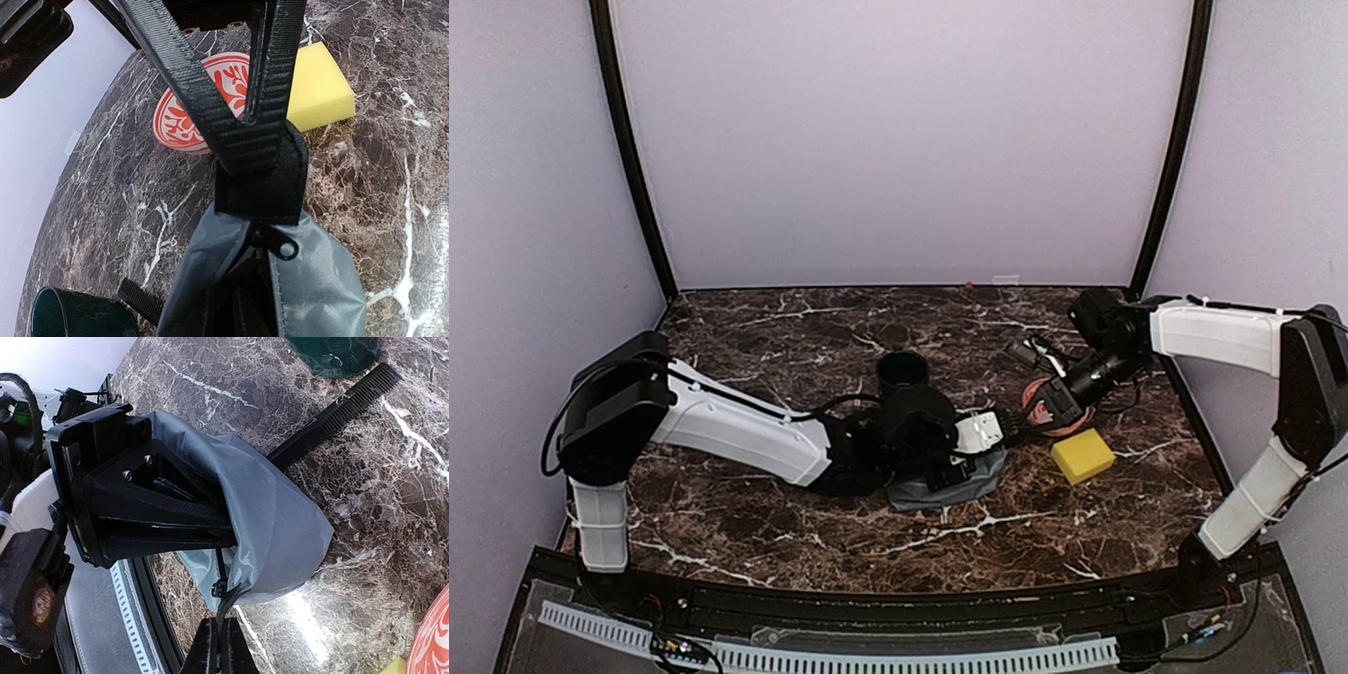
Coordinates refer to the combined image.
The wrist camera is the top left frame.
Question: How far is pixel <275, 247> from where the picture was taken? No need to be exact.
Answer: 8 cm, roughly.

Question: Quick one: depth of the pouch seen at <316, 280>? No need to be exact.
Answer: 8 cm, roughly.

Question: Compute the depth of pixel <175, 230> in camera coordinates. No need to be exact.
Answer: It's 23 cm away.

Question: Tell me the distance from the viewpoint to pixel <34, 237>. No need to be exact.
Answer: Depth: 43 cm.

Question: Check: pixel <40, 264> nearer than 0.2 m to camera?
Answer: no

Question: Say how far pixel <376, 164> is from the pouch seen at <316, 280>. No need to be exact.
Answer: About 13 cm, straight-line.

